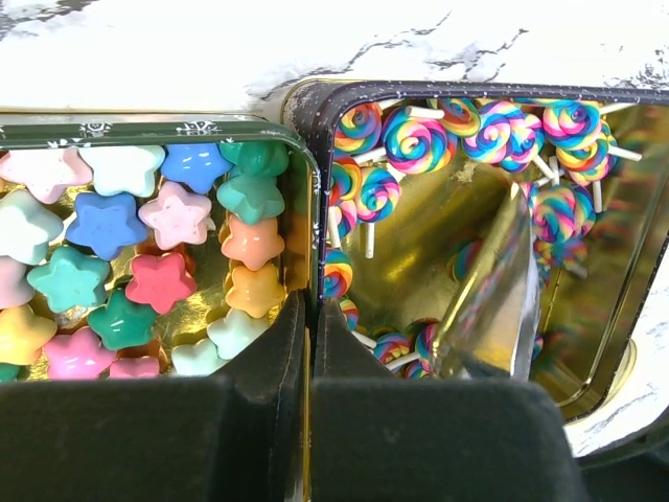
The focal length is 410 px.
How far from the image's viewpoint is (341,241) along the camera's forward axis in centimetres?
18.2

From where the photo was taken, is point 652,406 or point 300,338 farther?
point 652,406

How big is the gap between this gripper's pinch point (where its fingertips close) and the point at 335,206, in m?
0.038

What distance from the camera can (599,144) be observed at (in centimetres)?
17.8

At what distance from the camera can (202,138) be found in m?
0.106

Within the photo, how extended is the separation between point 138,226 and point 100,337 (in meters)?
0.049

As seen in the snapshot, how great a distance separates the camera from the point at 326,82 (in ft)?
0.495

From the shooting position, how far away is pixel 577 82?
0.201 m

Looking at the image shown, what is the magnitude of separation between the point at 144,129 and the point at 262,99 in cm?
6.2

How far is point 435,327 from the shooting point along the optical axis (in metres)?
0.211

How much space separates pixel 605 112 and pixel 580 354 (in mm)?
132

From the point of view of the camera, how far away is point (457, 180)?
189mm

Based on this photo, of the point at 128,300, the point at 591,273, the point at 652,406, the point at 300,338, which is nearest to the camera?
the point at 300,338

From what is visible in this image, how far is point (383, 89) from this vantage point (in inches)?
4.56

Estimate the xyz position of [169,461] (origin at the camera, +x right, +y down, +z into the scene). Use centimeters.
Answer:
(-1.3, 1.6, 3.2)

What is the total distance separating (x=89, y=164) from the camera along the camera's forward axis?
0.124m

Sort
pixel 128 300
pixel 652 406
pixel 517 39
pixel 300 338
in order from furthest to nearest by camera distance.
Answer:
pixel 652 406
pixel 517 39
pixel 128 300
pixel 300 338

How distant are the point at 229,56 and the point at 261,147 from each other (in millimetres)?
42

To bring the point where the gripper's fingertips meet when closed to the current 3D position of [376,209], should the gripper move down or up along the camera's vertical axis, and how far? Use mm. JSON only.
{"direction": "up", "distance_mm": 37}

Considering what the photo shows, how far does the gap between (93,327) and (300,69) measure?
123mm

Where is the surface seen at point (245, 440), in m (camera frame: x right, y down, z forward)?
(-0.011, 0.021, 0.047)

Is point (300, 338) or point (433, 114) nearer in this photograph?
point (300, 338)

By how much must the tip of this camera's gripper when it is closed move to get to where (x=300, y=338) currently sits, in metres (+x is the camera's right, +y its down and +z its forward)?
(-0.003, 0.002, -0.045)

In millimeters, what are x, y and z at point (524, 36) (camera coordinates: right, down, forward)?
(83, -98, 181)

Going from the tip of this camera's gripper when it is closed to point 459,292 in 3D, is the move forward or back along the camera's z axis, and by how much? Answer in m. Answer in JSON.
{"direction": "forward", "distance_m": 0.040}

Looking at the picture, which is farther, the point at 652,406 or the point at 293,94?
the point at 652,406

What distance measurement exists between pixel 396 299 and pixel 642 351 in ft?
0.854
